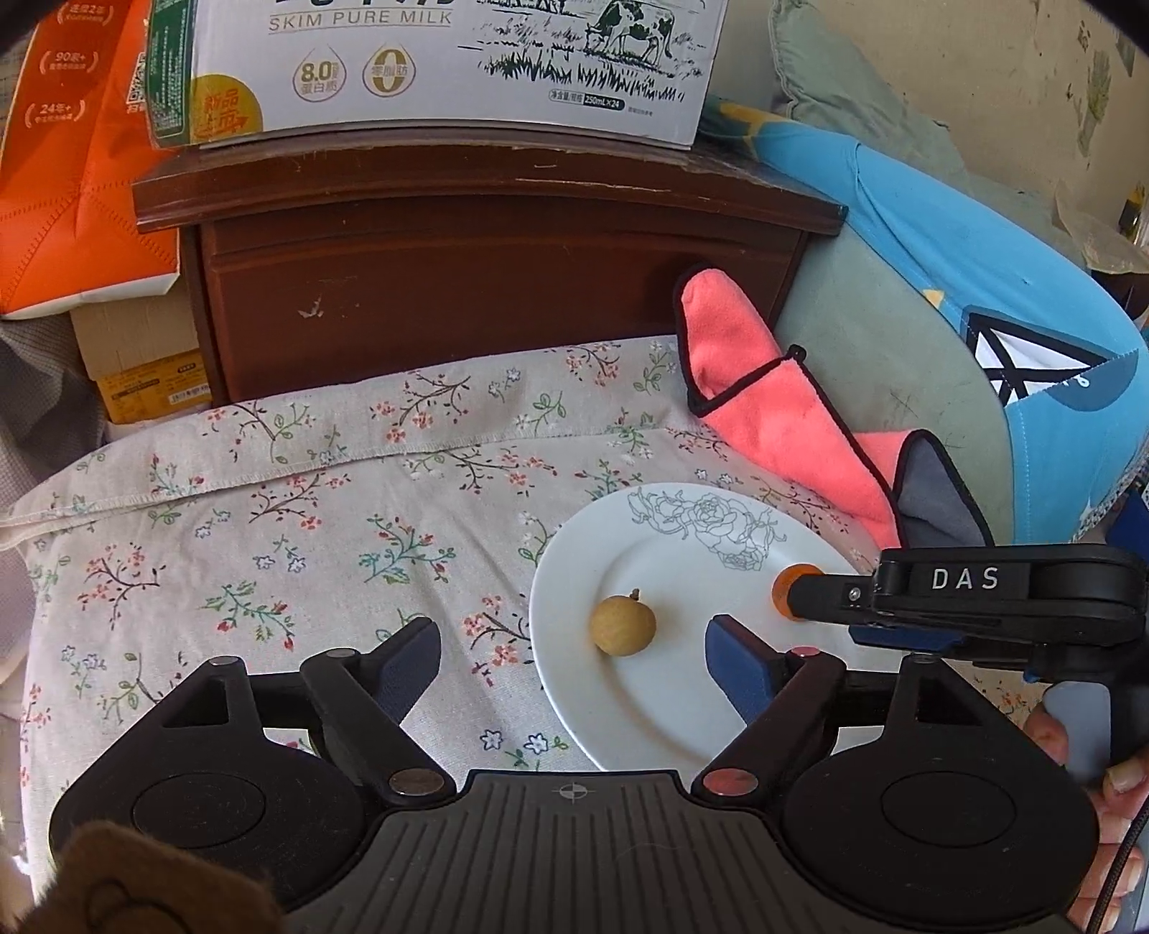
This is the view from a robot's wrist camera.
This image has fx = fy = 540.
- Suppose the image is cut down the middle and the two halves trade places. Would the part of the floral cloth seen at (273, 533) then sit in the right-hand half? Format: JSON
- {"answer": "yes"}
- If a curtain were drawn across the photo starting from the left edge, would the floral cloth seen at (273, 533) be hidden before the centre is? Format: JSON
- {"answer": "yes"}
